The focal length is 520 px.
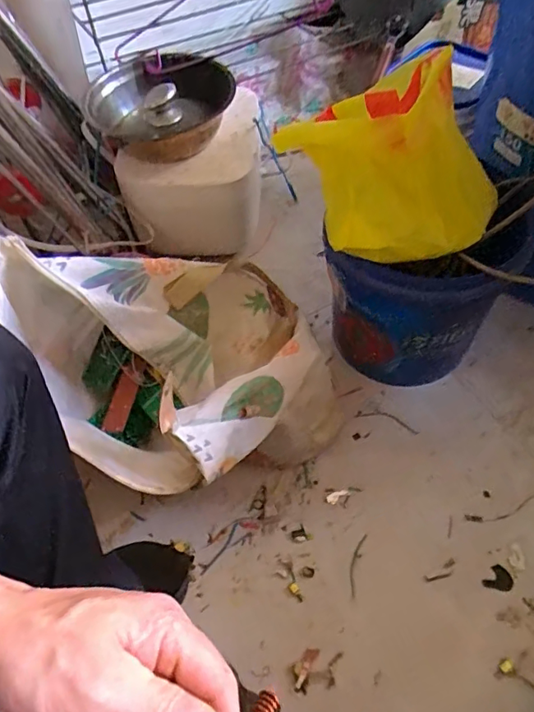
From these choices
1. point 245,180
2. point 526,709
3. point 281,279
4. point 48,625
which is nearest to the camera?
point 48,625

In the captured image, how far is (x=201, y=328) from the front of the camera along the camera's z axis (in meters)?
0.689

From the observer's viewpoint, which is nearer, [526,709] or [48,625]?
[48,625]

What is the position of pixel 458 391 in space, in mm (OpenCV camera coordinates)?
(295, 55, 792)

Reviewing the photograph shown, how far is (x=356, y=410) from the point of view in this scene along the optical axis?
0.808 m

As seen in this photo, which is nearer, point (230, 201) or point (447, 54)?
point (447, 54)

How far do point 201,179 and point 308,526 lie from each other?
1.942 feet

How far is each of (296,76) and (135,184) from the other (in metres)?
0.645

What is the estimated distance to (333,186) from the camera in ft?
1.941

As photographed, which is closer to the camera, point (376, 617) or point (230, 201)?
point (376, 617)

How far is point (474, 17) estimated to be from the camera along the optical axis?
40.96 inches

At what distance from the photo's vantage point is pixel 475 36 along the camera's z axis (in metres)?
1.046

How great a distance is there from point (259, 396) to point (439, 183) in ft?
0.935

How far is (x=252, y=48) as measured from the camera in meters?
1.208

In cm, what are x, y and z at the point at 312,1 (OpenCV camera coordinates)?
(10.7, -83.5, 121.4)

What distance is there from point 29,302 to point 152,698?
1.600ft

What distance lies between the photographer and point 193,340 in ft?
2.147

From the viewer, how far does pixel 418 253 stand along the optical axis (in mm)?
581

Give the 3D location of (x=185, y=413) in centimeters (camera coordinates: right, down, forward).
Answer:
(-8.4, 6.0, 53.2)

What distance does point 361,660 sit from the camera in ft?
2.005

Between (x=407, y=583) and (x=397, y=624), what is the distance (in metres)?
0.050

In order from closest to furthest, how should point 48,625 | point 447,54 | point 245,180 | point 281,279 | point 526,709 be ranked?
point 48,625 < point 447,54 < point 526,709 < point 245,180 < point 281,279

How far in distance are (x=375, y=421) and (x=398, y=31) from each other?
93.7 centimetres
